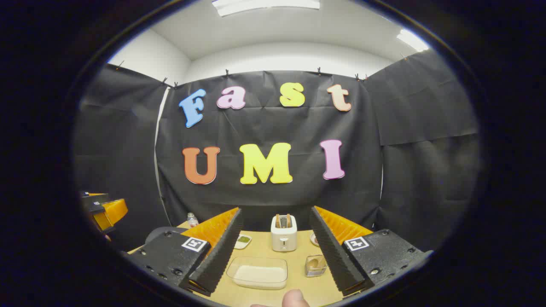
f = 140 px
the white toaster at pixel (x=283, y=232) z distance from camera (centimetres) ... 54.5
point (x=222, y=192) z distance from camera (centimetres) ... 90.6
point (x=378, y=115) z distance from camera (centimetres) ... 88.6
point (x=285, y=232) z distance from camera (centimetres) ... 54.7
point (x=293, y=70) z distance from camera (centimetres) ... 109.4
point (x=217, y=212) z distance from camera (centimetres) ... 87.6
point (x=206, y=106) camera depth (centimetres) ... 96.5
